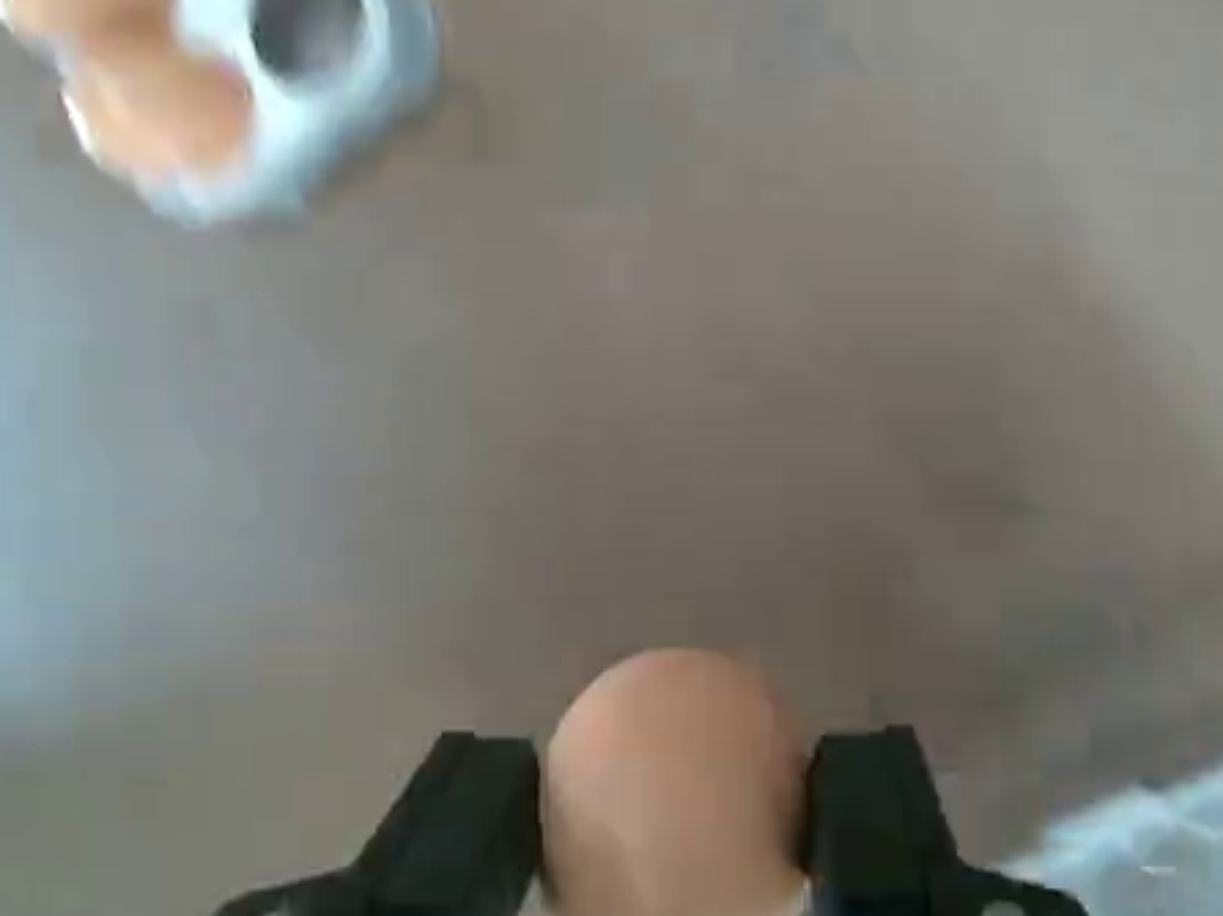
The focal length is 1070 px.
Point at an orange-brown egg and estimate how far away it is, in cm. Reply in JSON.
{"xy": [667, 804], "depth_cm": 12.6}
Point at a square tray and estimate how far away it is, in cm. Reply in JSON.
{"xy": [218, 6], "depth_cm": 31.7}
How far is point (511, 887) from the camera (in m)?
0.121
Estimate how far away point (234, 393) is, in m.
0.376
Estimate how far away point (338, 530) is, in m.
0.375
